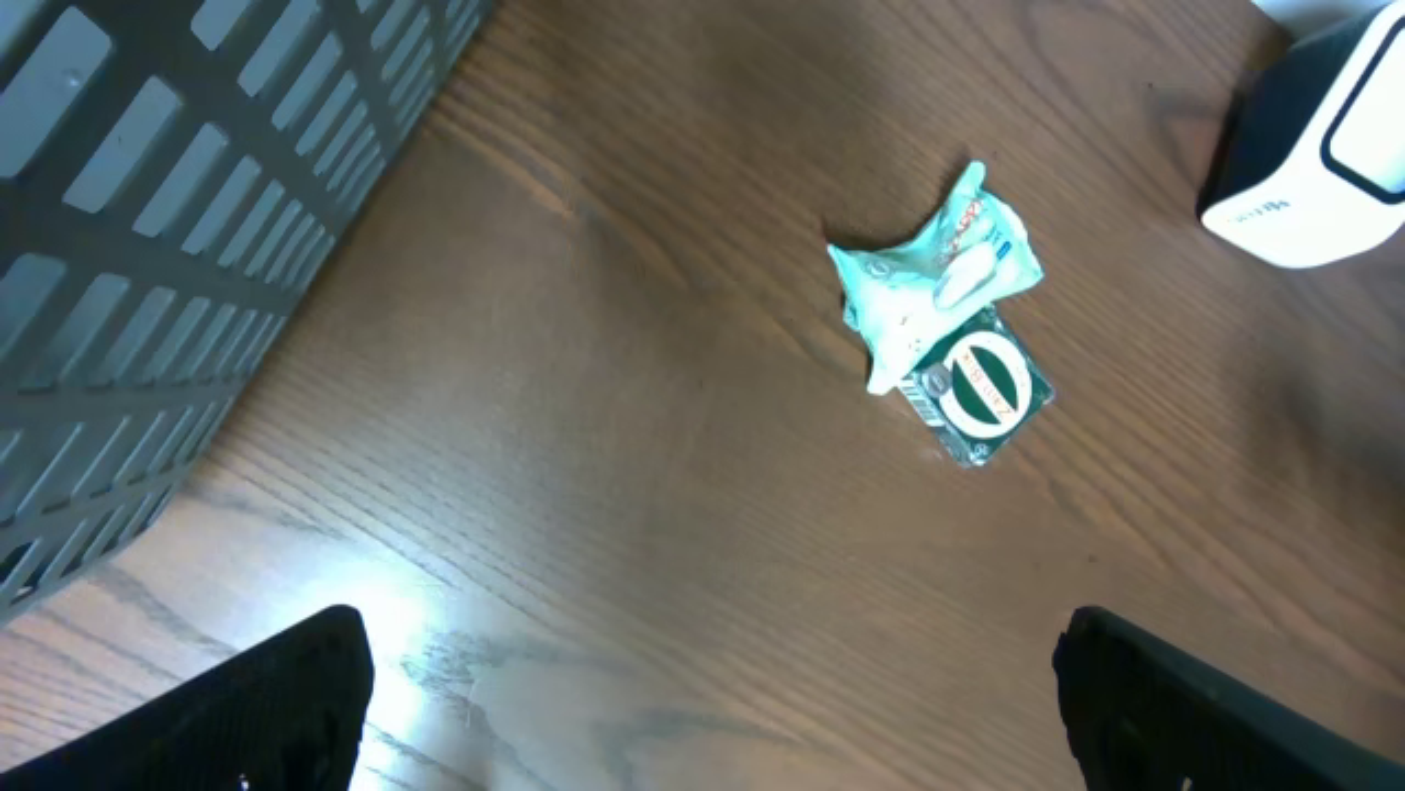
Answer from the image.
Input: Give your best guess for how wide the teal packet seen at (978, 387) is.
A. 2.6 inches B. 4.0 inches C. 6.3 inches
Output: A
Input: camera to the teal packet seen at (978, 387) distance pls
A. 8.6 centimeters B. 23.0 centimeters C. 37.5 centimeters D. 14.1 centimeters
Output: C
